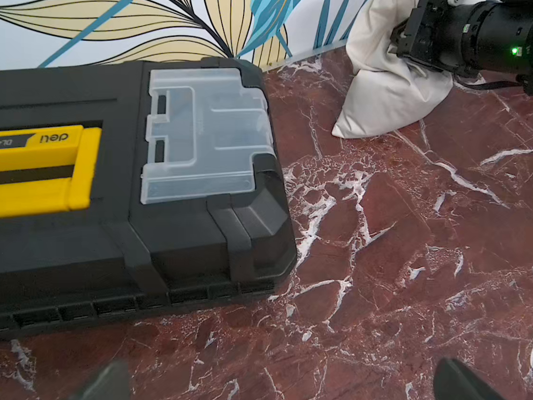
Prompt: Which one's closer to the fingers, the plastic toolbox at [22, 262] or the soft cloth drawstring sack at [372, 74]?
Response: the plastic toolbox

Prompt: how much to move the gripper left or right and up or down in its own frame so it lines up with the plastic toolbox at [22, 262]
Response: left by 168 mm, down by 45 mm

